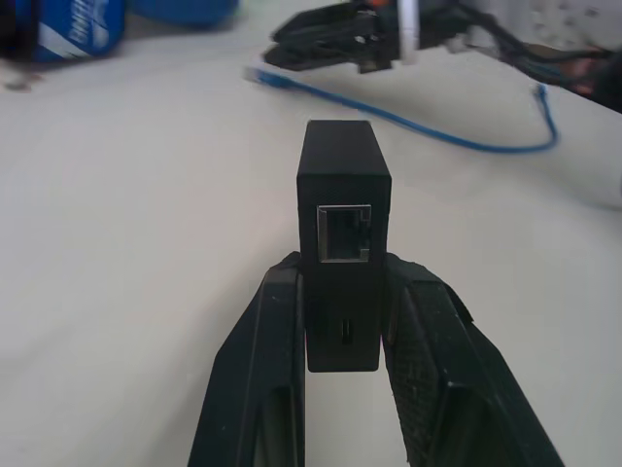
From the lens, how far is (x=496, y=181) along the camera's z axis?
301mm

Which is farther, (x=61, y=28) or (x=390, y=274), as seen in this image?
(x=61, y=28)

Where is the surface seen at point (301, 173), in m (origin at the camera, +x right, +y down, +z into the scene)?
(-0.002, -0.012, 0.078)

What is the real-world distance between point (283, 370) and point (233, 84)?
0.293m

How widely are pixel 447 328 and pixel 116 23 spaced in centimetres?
33.4

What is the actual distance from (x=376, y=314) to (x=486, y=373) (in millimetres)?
31

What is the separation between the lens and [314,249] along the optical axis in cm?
8.3

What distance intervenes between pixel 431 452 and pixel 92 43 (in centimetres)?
33.3

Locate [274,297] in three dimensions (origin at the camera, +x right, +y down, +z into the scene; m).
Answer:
(-0.007, 0.012, 0.074)

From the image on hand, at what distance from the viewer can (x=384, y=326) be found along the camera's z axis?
3.38 inches

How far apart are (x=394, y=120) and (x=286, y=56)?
10.5 centimetres

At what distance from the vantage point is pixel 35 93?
247mm

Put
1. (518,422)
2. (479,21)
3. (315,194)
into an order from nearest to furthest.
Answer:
1. (518,422)
2. (315,194)
3. (479,21)

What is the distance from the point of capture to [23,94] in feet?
0.799

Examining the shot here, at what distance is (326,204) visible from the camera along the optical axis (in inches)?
3.16

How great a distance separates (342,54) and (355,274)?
0.752 feet

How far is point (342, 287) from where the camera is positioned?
0.086 m

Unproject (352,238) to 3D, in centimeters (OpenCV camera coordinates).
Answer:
(0.9, 0.1, 8.2)

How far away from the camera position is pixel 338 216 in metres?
0.081

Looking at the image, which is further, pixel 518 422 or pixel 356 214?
pixel 356 214

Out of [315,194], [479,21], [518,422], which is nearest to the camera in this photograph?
[518,422]

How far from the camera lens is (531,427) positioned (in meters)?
0.055

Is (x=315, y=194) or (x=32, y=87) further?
(x=32, y=87)
